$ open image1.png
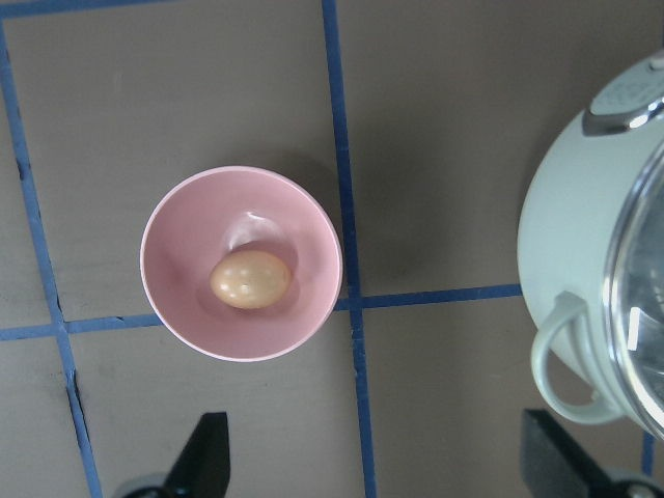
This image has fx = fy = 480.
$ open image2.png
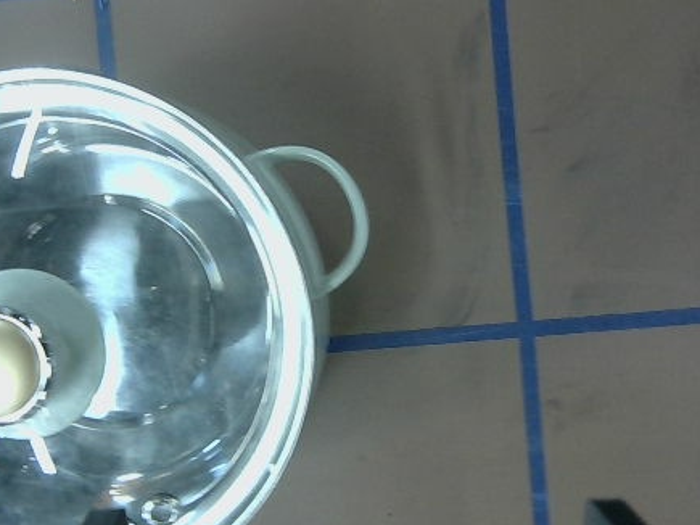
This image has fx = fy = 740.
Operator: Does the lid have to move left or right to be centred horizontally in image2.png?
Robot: Right.
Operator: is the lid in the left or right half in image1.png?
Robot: Right.
